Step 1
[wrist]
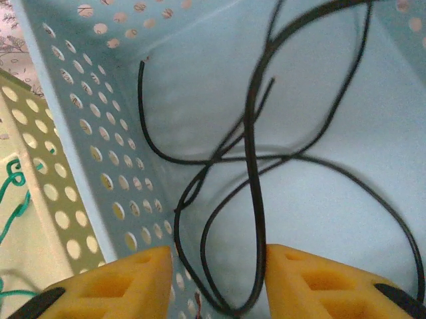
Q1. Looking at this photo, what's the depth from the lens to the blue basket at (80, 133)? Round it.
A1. 12 cm

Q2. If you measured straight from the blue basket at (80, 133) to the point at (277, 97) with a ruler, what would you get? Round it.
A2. 13 cm

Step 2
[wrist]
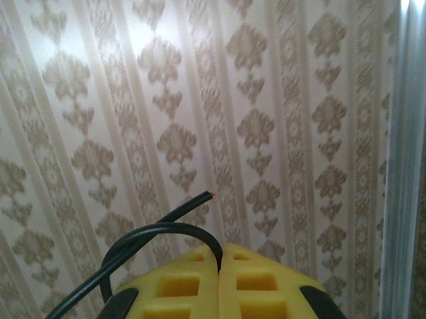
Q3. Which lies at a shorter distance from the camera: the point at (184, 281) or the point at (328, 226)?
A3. the point at (184, 281)

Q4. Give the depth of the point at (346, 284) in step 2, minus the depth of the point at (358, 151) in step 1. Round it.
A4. 43 cm

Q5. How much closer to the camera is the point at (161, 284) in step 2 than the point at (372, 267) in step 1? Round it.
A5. 9 cm

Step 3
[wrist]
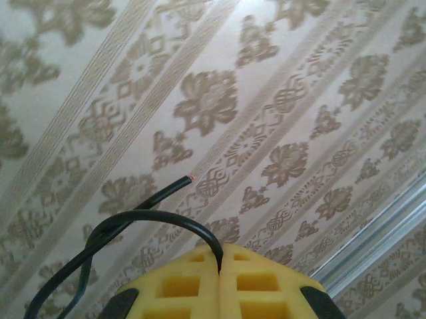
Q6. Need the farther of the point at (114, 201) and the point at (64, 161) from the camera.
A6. the point at (114, 201)

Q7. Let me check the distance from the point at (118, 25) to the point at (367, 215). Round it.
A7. 49 cm

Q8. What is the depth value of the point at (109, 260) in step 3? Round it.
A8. 32 cm

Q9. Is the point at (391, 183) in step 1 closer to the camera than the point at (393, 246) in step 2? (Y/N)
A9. Y

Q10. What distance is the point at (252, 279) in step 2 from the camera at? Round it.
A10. 7 cm

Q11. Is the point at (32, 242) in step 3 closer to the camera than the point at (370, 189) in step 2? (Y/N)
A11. Y

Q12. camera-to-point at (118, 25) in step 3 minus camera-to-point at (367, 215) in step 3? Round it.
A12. -26 cm

